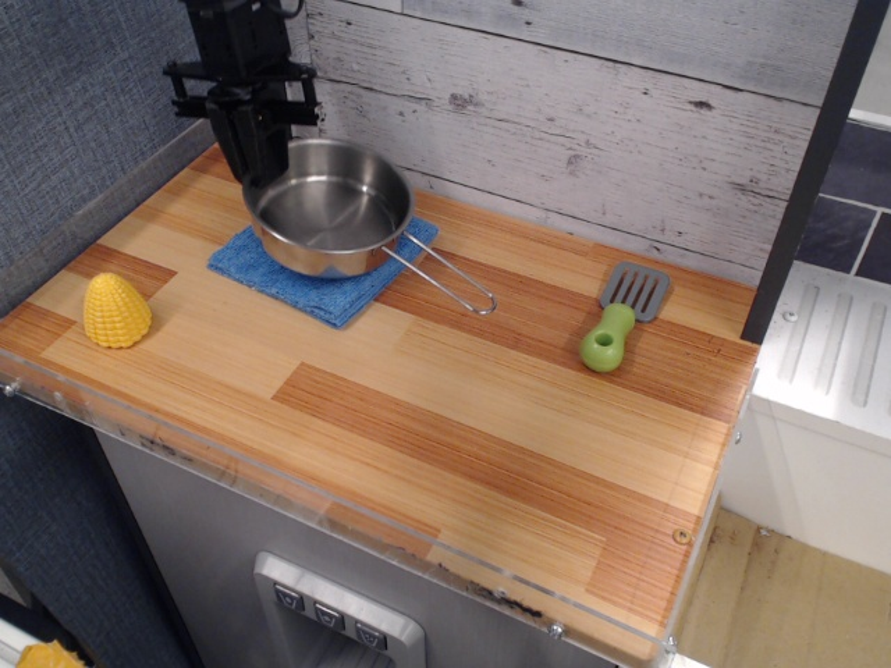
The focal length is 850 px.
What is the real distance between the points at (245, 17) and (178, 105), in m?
0.077
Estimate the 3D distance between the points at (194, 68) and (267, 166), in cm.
6.9
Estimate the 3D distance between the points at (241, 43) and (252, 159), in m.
0.073
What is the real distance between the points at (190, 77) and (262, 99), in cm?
4.7
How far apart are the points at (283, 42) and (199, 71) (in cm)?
5.0
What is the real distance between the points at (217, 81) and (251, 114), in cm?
2.5
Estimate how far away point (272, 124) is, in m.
0.472
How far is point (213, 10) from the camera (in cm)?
43.8
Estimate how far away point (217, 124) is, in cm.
47.8
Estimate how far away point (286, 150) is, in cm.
49.8
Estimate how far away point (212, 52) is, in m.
0.454
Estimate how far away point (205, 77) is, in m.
0.467
